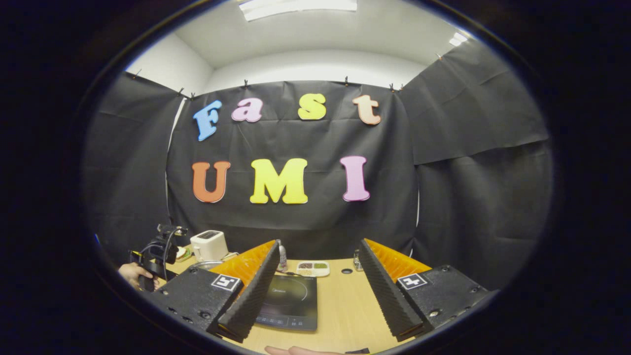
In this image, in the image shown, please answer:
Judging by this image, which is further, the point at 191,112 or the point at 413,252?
the point at 191,112

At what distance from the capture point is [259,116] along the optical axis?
3.333ft

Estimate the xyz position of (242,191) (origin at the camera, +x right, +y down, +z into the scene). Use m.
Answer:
(-0.478, 0.074, 0.949)

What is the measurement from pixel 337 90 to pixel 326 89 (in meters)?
0.092

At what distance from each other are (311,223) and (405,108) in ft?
3.883

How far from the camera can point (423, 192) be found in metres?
0.859

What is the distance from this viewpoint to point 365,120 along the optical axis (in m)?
1.019

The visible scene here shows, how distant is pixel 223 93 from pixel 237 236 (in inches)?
52.98

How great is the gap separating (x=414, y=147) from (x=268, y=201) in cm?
106.9

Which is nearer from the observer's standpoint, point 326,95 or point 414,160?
point 414,160

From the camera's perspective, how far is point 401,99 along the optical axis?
996mm

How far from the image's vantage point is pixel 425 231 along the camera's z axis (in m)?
0.782

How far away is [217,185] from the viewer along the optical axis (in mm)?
920

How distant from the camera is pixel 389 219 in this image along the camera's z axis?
92.5cm

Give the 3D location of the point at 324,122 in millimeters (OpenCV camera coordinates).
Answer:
(59, -463, 1032)

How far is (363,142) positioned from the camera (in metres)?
1.004

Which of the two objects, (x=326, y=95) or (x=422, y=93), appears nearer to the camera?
(x=422, y=93)
